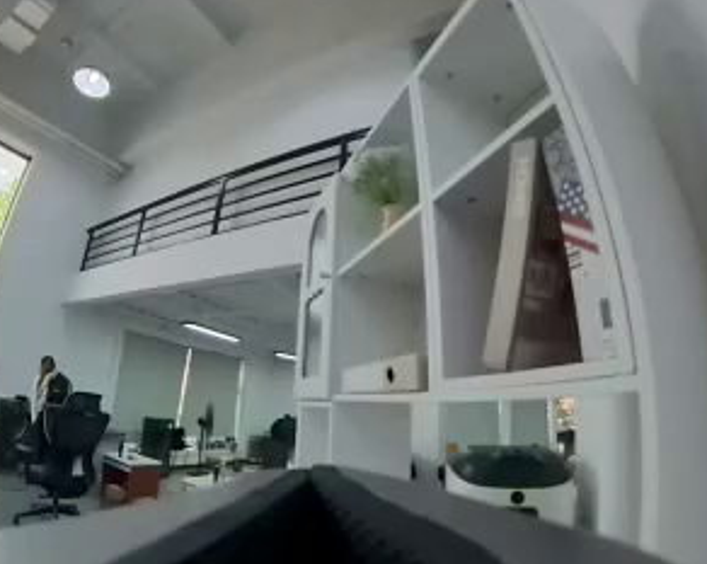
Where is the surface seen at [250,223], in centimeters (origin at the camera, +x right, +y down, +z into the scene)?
(-101.1, -57.7, 347.5)

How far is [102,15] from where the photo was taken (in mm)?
3692

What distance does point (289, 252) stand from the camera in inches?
119.56

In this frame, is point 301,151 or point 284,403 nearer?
point 301,151

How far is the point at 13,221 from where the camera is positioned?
3935 millimetres

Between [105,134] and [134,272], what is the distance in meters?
3.125

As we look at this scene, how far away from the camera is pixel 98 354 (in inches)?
192.25

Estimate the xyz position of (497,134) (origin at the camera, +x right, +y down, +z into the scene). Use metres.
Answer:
(0.314, -0.316, 0.739)

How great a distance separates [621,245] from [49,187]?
6.543m

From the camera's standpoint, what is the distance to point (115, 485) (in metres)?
3.122

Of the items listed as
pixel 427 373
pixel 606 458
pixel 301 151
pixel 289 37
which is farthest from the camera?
pixel 289 37

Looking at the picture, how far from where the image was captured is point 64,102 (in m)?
4.445

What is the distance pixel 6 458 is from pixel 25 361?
137.1 centimetres

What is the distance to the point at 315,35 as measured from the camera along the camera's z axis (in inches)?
157.35

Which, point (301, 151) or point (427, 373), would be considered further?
point (301, 151)

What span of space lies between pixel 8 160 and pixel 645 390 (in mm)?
6762

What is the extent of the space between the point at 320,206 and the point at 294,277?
8.322ft

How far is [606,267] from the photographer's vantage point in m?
0.309

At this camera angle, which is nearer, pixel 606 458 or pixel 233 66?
pixel 606 458

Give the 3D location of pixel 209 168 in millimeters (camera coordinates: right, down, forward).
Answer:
(-1726, -1387, 4084)

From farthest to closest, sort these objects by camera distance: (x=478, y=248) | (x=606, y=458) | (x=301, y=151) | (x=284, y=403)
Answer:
1. (x=284, y=403)
2. (x=301, y=151)
3. (x=606, y=458)
4. (x=478, y=248)

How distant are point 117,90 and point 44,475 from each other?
5.797 m

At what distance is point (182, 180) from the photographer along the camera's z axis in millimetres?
4257
